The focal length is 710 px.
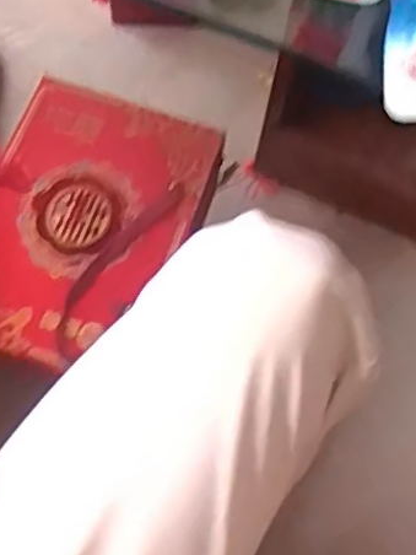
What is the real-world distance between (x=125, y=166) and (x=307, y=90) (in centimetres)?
21.2

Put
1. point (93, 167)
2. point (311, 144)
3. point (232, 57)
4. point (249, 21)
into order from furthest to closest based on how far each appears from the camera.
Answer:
point (232, 57) > point (311, 144) > point (93, 167) > point (249, 21)

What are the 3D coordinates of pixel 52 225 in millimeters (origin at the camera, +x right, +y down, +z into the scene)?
(-139, -47, 625)

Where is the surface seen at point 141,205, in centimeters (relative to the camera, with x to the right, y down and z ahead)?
(-6.0, -6.6, 63.5)

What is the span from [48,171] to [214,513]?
0.407 m

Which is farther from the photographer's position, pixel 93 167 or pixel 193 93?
pixel 193 93

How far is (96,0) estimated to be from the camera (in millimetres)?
918

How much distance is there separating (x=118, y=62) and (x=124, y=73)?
0.74 inches

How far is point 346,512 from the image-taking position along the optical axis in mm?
795

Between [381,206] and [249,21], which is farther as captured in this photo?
[381,206]

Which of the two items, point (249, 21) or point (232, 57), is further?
point (232, 57)

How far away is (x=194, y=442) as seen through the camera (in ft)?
1.097

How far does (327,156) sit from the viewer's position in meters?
0.794

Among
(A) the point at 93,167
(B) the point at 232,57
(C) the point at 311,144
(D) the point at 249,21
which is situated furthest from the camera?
(B) the point at 232,57

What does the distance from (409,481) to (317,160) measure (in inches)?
13.88

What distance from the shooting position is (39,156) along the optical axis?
0.656m

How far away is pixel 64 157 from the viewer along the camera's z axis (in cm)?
65.9

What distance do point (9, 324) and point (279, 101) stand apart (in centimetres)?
36.0

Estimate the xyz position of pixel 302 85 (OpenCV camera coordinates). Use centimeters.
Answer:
(9.7, -19.7, 71.4)

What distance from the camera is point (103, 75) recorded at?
3.007 feet

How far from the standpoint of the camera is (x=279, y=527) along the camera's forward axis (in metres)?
0.778

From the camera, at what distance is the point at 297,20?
40.6 centimetres

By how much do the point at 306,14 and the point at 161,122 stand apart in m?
0.279
